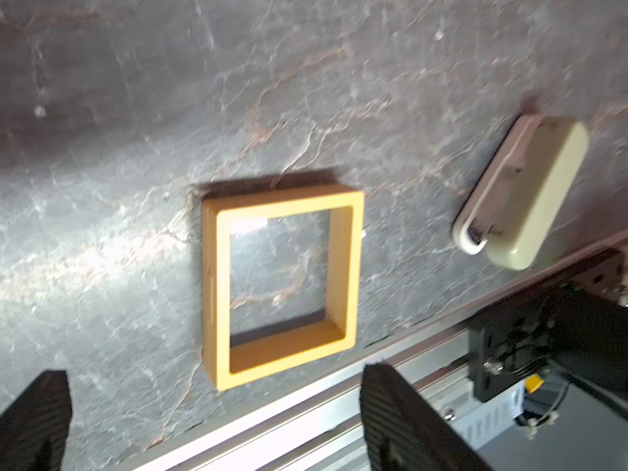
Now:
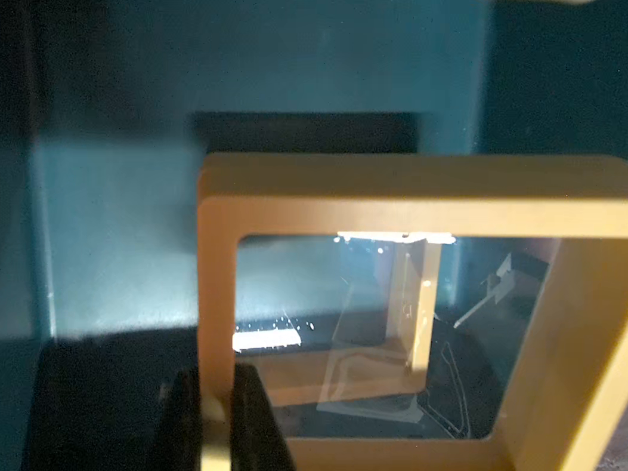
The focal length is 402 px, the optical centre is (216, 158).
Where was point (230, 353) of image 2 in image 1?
moved
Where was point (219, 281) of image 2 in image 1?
moved
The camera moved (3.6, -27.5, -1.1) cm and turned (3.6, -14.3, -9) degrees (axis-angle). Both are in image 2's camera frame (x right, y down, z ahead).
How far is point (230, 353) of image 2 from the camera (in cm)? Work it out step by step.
Same point in image 1: it moved, so can't triangulate
Depth by eye ~ 7.8 cm
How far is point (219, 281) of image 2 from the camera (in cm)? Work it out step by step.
Same point in image 1: it moved, so can't triangulate
Depth by eye ~ 7.2 cm
